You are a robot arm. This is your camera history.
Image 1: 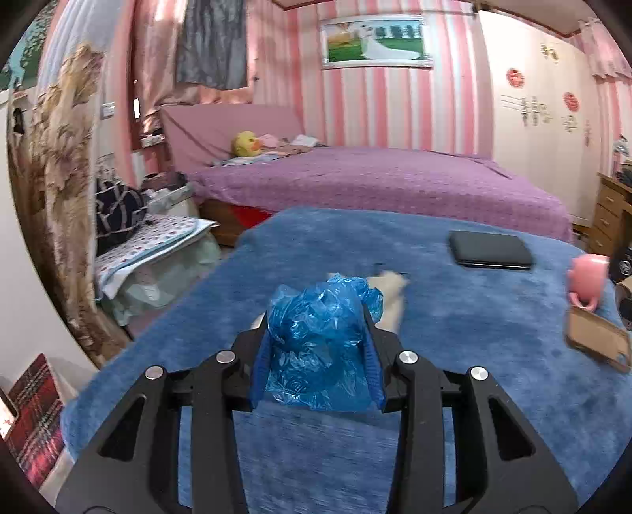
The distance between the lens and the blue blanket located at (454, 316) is 9.1 inches.
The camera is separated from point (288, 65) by 97.6 inches.
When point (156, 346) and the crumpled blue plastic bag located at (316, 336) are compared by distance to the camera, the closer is the crumpled blue plastic bag located at (316, 336).
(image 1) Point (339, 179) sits 40.5 inches from the camera.
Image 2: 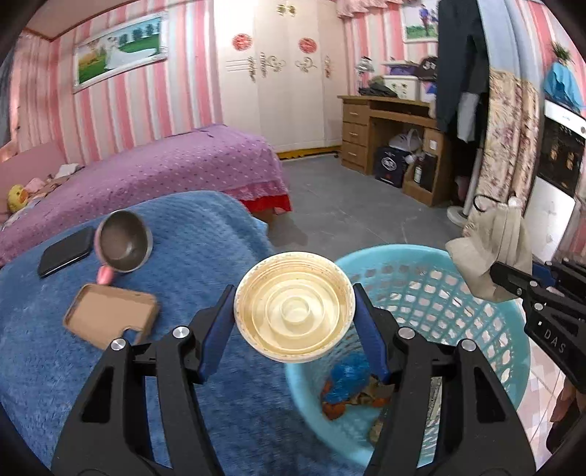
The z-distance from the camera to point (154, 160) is 35.9 inches.
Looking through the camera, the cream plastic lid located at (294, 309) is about 4.2 inches away.
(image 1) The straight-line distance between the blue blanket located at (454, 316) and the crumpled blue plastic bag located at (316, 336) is 8.2 inches.
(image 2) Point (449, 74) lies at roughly 31.1 inches from the camera.
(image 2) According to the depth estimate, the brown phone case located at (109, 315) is 6.8 inches from the camera.
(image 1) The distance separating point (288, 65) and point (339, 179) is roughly 101.9 inches.
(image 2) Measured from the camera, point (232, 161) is 36.2 inches away.
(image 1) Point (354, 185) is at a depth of 38.7 inches.
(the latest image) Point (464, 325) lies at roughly 8.5 inches from the camera.
